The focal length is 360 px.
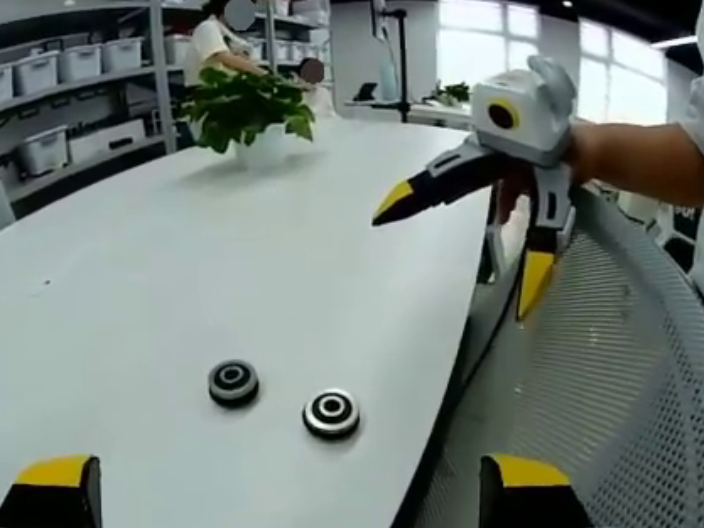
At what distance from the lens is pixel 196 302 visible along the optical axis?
39.5cm

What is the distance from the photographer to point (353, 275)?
45.5 cm

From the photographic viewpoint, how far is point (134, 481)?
19.2cm

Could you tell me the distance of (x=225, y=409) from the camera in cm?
26.5

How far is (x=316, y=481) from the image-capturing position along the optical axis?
8.51 inches

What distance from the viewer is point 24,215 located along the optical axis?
1.612 m

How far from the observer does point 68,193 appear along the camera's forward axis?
1891 mm

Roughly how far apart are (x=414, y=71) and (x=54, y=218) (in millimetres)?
5062

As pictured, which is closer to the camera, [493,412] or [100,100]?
[493,412]

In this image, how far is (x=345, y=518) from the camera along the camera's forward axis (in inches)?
7.55

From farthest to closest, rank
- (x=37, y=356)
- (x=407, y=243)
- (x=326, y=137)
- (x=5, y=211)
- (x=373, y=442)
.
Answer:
(x=326, y=137) → (x=5, y=211) → (x=407, y=243) → (x=37, y=356) → (x=373, y=442)

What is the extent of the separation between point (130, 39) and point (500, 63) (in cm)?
450.9

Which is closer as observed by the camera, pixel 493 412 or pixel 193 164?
pixel 493 412

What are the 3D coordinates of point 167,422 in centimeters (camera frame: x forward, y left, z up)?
(24.6, 15.0, -13.0)

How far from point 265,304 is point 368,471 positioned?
229 millimetres

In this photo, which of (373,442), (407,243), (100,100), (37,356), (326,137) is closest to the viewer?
(373,442)

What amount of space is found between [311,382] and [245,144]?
2.414 feet

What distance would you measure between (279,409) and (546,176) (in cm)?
28.7

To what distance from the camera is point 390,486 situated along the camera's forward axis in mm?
215

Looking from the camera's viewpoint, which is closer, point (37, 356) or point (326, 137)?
point (37, 356)

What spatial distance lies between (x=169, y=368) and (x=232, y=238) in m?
0.286

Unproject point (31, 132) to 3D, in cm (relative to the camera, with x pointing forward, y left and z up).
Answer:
(159.4, 213.7, 100.1)

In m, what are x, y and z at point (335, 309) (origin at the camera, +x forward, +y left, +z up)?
(0.390, 0.018, -0.050)
